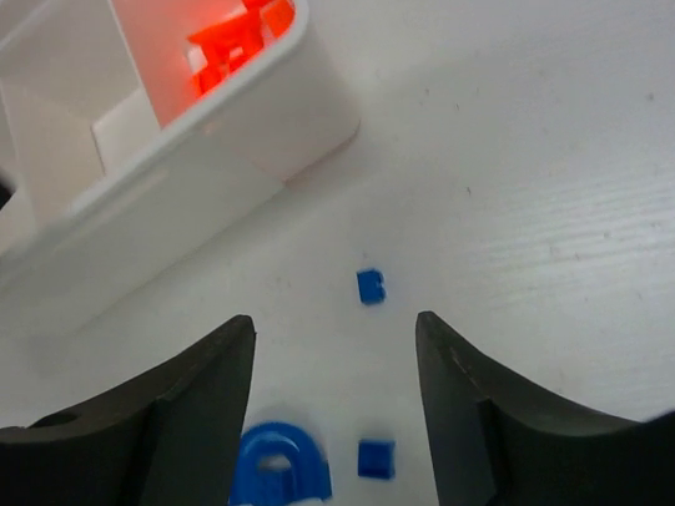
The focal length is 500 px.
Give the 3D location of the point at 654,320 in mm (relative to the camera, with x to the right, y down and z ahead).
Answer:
(130, 28, 197)

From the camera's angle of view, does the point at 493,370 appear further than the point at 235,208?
No

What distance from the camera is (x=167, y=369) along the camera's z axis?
0.100 meters

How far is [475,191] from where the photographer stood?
23.6 centimetres

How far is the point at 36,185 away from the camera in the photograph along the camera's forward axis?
26.8 cm

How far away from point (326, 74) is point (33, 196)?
0.559 ft

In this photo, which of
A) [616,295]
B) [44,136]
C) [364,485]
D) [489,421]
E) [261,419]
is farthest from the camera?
[44,136]

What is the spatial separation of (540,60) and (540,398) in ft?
0.667

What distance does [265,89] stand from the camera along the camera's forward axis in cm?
19.2

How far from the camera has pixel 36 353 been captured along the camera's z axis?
1.101 ft

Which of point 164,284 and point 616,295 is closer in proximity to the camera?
point 616,295

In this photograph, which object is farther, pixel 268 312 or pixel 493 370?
pixel 268 312

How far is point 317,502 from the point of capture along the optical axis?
240mm

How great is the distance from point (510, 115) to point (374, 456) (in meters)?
0.174

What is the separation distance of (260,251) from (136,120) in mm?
133

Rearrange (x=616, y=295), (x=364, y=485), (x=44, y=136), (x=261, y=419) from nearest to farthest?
1. (x=616, y=295)
2. (x=364, y=485)
3. (x=261, y=419)
4. (x=44, y=136)

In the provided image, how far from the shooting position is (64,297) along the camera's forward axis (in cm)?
26.9

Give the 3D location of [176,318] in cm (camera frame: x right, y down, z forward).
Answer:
(-9.5, 3.9, 29.4)

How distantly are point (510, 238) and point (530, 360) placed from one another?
5.6cm

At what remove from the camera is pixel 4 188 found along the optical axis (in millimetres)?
178

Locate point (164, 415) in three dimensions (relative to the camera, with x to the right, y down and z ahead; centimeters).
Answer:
(-2.8, 2.6, 8.0)

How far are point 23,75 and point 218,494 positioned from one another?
11.20 inches

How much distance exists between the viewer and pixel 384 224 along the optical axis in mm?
252
